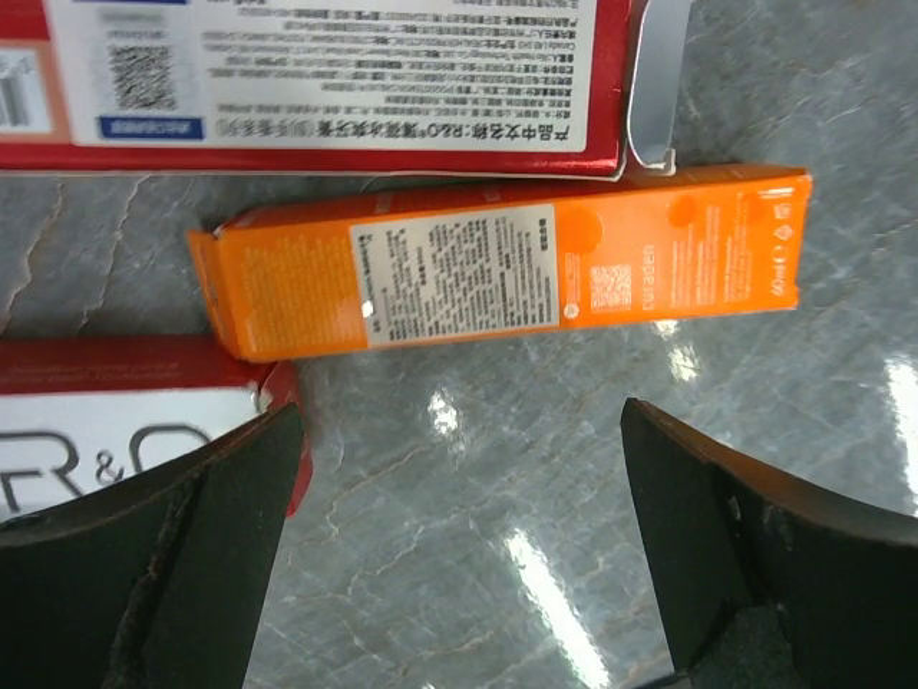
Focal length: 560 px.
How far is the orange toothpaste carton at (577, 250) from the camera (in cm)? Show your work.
True span ≈ 16.7 cm
Edge pixels: (204, 289), (802, 228)
Span in the image = √((802 − 204)² + (289 − 228)²) = 601 px
Distance from the camera = focal length × true span ÷ span in the image = 560 × 16.7 ÷ 601 = 15.6 cm
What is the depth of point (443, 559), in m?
0.228
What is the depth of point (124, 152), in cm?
13.1
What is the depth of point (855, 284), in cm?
19.4
